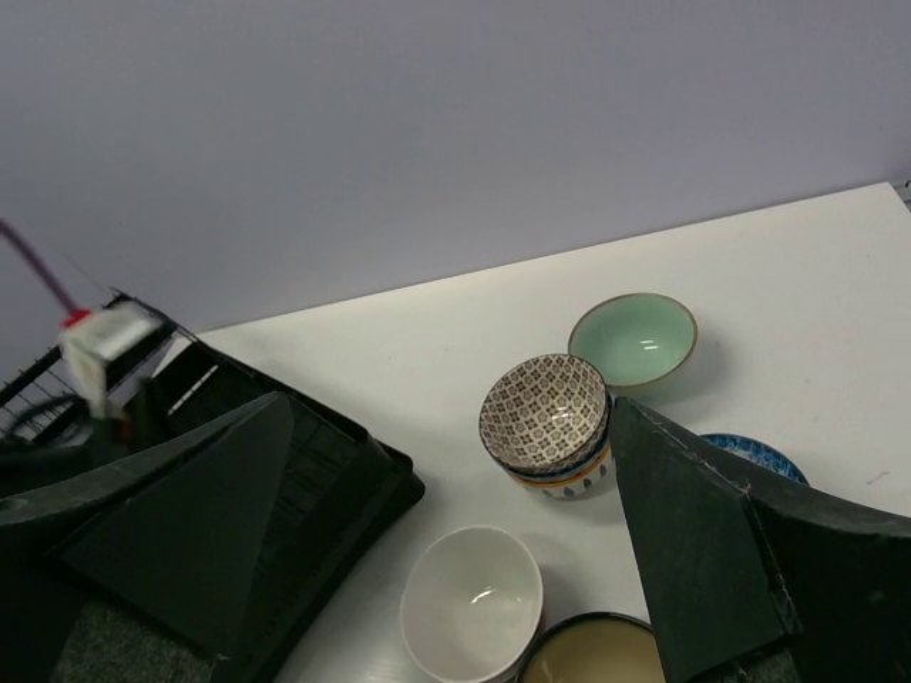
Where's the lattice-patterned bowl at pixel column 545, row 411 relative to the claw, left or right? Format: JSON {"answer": "right"}
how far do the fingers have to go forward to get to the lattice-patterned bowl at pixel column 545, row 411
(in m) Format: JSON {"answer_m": 0.194}
